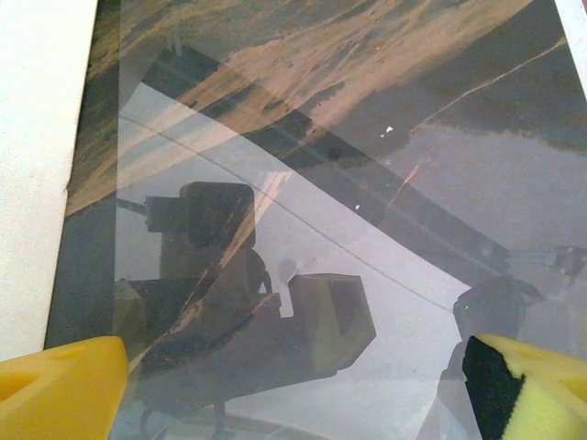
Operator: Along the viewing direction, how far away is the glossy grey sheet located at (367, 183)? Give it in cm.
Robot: 12.7 centimetres.
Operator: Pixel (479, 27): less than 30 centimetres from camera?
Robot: Yes.
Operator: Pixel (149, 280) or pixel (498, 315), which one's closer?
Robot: Pixel (149, 280).
